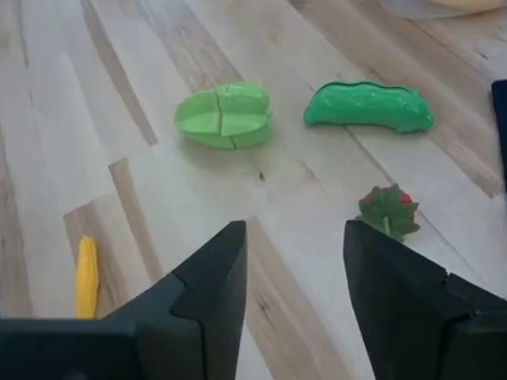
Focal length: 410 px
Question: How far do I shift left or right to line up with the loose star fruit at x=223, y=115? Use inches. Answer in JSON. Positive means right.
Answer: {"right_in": -1.4}

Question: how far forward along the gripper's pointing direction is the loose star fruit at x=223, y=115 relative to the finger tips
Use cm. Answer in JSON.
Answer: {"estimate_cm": 19.2}

